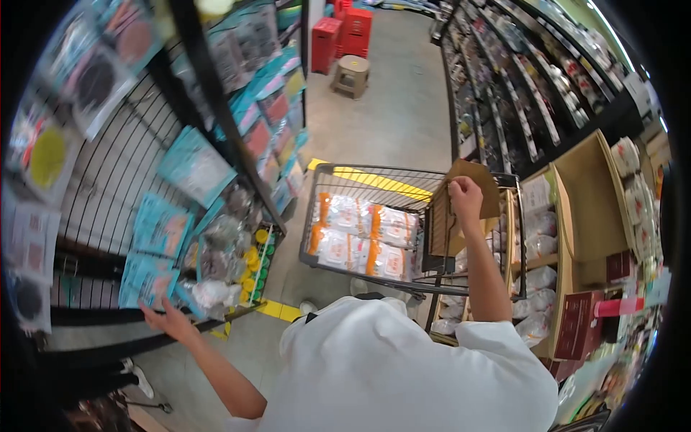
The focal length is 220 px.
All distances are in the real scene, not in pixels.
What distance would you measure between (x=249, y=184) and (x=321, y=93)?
4.795 ft

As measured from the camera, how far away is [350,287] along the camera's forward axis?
1.28 m

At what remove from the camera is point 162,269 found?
15.55 inches

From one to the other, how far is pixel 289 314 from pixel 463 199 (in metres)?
1.18

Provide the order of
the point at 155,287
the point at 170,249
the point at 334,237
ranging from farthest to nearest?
the point at 334,237 → the point at 170,249 → the point at 155,287

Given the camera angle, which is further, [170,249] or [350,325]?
[170,249]

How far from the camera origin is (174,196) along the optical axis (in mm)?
443

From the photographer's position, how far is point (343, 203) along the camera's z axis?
37.30 inches

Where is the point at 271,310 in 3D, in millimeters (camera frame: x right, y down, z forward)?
(-417, 594, 1242)

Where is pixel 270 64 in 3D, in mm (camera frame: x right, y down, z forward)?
(-222, -488, 575)

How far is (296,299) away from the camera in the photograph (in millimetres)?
1252

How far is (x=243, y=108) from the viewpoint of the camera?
0.53 metres

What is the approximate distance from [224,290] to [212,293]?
0.155ft

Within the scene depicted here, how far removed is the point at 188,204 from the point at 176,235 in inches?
4.72

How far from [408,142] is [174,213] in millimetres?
2078

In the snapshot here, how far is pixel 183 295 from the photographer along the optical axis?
45.5 centimetres

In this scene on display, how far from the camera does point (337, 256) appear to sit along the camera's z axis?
87.5 centimetres

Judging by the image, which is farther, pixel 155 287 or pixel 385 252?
pixel 385 252

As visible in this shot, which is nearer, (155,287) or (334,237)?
(155,287)

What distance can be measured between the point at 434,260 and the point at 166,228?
0.85m

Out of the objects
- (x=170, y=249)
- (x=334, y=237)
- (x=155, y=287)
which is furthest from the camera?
(x=334, y=237)

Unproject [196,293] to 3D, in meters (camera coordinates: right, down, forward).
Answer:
(-0.391, 0.217, 0.490)

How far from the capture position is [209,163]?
46.4cm
